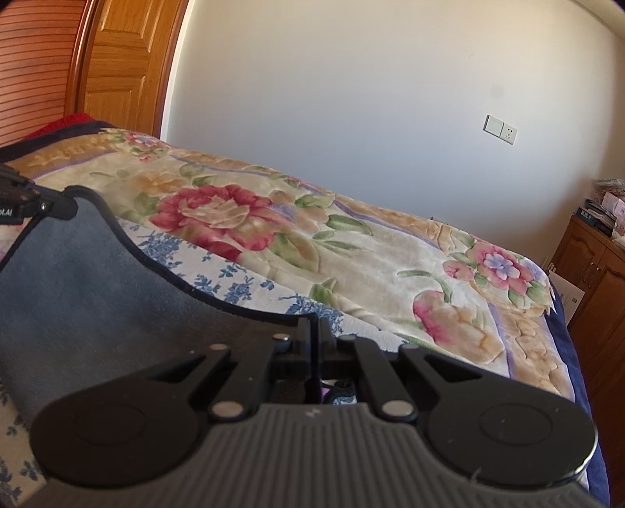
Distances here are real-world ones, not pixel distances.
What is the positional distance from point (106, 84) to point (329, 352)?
67.14 inches

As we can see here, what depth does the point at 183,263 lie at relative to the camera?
333mm

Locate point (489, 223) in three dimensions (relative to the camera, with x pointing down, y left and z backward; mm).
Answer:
(-164, -883, -1262)

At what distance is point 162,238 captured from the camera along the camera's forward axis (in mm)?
359

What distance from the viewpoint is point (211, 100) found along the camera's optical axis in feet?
4.76

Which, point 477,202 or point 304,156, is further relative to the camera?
point 304,156

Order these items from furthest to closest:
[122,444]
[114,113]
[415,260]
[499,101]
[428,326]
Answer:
[114,113] > [499,101] > [415,260] > [428,326] > [122,444]

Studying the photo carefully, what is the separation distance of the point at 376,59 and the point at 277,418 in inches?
57.86

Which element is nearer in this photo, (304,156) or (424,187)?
(424,187)

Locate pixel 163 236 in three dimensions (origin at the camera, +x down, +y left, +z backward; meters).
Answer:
(-0.027, 0.208, -0.363)

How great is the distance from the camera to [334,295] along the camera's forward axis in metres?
0.36

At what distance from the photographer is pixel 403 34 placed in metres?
1.02

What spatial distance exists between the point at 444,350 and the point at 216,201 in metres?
0.49

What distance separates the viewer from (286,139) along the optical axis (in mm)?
1428

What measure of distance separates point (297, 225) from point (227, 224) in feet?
0.45

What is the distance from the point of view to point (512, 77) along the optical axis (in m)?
0.93

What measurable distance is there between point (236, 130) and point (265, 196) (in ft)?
3.59

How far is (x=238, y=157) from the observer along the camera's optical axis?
1552mm

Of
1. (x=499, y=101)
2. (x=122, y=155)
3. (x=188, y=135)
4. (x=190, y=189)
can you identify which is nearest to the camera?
(x=190, y=189)

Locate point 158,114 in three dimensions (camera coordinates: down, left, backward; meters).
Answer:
(-0.903, 0.995, -1.497)

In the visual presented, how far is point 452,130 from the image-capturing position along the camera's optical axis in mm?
1154

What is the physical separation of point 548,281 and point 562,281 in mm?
654
